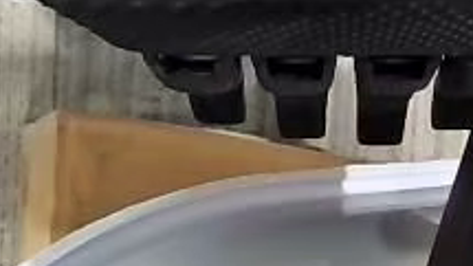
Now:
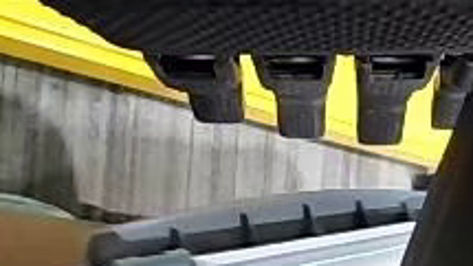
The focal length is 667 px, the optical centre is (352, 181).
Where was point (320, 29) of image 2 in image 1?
on the gripper
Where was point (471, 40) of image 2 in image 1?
on the gripper
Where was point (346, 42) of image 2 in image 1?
on the gripper
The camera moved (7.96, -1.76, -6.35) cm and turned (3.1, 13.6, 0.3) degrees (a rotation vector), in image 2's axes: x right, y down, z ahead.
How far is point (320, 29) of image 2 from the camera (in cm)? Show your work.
Same point in image 1: it moves with the camera, so can't triangulate
Depth by eye ≈ 10.1 cm
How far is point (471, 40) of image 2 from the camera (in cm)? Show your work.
Same point in image 1: it moves with the camera, so can't triangulate
Depth by eye ≈ 9.7 cm
